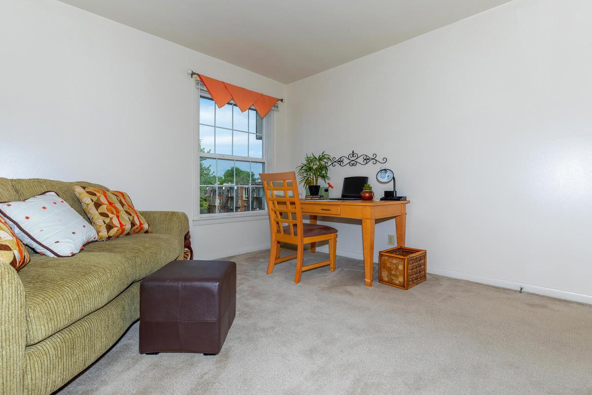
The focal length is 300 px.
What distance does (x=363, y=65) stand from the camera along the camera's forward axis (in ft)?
10.9

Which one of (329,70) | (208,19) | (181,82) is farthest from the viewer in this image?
(329,70)

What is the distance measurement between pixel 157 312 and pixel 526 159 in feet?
8.92

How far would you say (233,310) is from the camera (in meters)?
1.74

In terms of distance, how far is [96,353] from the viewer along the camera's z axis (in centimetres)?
126

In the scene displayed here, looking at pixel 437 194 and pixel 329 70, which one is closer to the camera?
pixel 437 194

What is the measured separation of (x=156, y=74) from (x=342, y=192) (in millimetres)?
2310

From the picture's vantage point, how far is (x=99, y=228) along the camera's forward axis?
6.26ft

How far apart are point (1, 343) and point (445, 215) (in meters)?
2.93

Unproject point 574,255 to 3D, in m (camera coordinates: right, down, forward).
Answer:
(1.99, 0.41, 2.12)

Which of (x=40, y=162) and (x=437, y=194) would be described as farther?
(x=437, y=194)

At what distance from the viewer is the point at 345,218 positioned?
354 cm

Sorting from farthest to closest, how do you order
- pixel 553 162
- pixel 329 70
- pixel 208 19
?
pixel 329 70
pixel 208 19
pixel 553 162

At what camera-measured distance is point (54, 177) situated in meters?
2.31

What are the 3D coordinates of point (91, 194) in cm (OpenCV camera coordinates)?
(-139, -2, 201)

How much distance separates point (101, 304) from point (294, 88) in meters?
3.54

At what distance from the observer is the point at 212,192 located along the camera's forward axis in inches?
136

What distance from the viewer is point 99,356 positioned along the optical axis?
4.29 feet

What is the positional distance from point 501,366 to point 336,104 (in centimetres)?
296

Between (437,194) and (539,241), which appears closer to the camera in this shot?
(539,241)

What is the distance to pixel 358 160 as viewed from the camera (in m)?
3.38

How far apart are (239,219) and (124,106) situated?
167 cm

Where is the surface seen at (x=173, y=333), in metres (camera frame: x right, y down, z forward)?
(-0.57, 0.64, 1.39)
